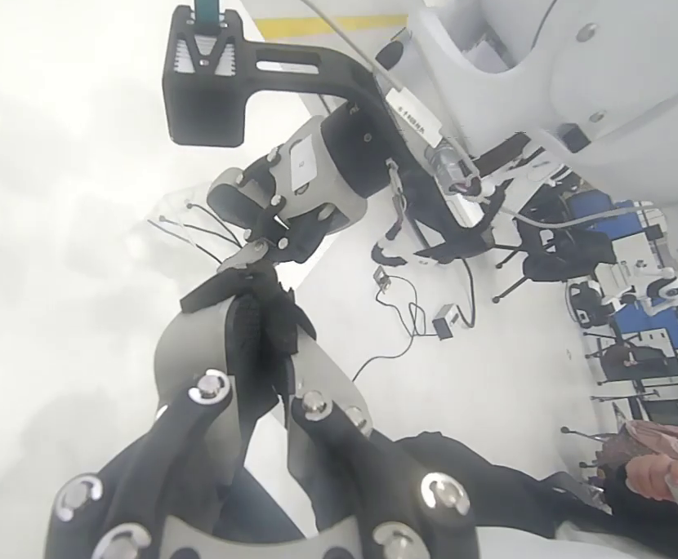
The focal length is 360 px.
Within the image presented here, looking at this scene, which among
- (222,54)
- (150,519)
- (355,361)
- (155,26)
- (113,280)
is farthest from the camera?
(355,361)

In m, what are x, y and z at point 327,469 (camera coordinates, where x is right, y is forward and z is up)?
(-0.003, 0.080, -0.043)

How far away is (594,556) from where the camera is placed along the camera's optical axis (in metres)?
0.27

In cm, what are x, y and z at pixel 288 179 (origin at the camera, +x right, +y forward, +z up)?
(-3.5, 24.0, 6.4)

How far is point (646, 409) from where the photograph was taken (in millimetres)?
4886

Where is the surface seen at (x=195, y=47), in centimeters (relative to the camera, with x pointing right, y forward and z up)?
(-6.3, 15.5, 9.9)

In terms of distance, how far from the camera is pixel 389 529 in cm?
6.3

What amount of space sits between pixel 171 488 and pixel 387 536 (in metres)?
0.04

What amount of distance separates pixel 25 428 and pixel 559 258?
335.5 centimetres

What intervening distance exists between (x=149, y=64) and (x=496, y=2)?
12.18 inches

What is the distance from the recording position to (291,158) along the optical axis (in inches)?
9.69

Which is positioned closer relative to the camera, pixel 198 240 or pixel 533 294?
pixel 198 240

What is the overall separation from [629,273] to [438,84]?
5403mm

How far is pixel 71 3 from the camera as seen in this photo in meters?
0.30

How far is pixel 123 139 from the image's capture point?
29.9 cm

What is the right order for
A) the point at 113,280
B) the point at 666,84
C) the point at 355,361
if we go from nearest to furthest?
the point at 666,84 < the point at 113,280 < the point at 355,361

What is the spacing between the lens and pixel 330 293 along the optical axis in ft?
5.26

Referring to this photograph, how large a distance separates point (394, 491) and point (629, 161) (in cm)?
22.8

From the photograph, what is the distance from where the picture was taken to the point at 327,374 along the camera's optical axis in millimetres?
100

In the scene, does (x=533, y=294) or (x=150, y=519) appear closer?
(x=150, y=519)

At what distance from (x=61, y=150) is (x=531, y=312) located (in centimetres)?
429.6

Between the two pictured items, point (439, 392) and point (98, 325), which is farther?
point (439, 392)

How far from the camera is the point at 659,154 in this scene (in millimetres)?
218
